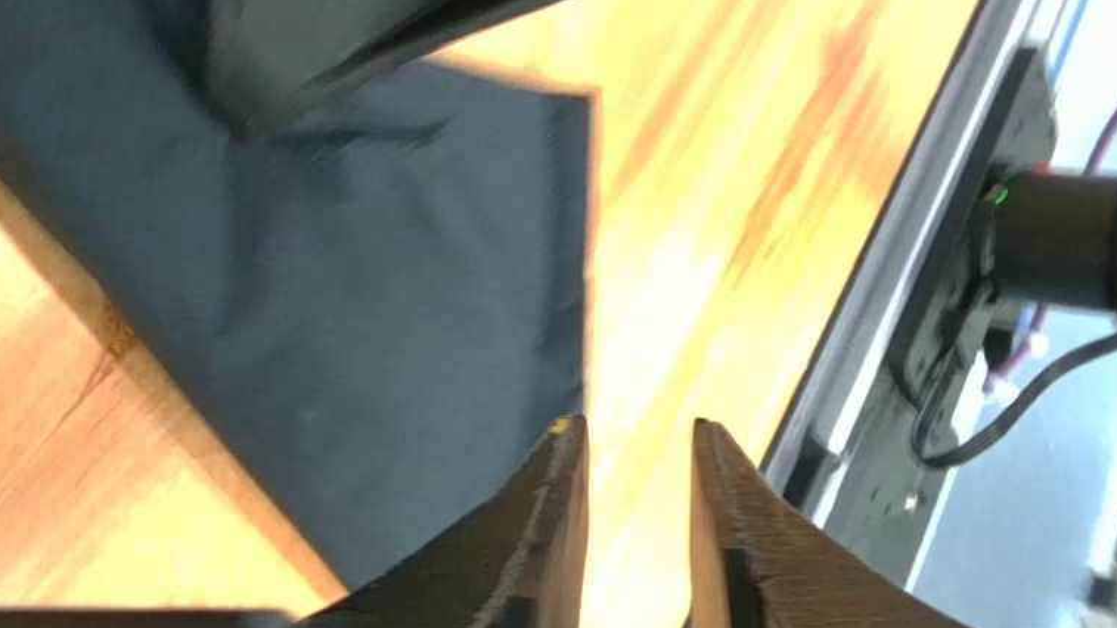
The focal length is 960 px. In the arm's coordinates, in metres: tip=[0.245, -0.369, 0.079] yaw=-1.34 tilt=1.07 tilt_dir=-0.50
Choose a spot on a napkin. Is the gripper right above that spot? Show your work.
Napkin: at (351, 271)
Where the gripper would land: (366, 378)
Gap right in the picture ≈ -0.003 m
Gap up in the picture ≈ 0.022 m
Picture right, in the arm's axes = (cos(yaw), sin(yaw)) = (cos(-1.34), sin(-1.34)) = (0.229, -0.973)
Picture up, in the arm's axes = (-sin(yaw), cos(yaw)) = (0.973, 0.229)
Move = gap right * picture right + gap up * picture up = -0.003 * (0.229, -0.973) + 0.022 * (0.973, 0.229) = (0.021, 0.008) m
Target = tip + move = (0.245, -0.369) + (0.021, 0.008) = (0.266, -0.361) m
Length of the move = sqrt(0.021^2 + 0.008^2) = 0.022 m
Lined up (within 0.02 m)? 0.022 >= 0.02, so no
